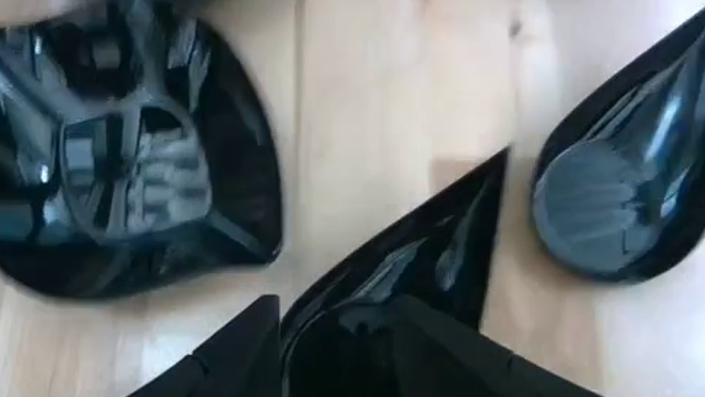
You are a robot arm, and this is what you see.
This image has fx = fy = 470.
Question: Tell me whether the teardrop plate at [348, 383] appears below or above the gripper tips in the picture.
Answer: In the picture, the teardrop plate at [348, 383] is below the gripper tips.

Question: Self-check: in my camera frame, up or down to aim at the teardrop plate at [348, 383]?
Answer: Down in the wrist-cam view.

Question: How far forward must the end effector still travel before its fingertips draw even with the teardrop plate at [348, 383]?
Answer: That'd be 0.9 cm.

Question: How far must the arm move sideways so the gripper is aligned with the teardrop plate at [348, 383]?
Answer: 0.4 cm to the right, roughly.

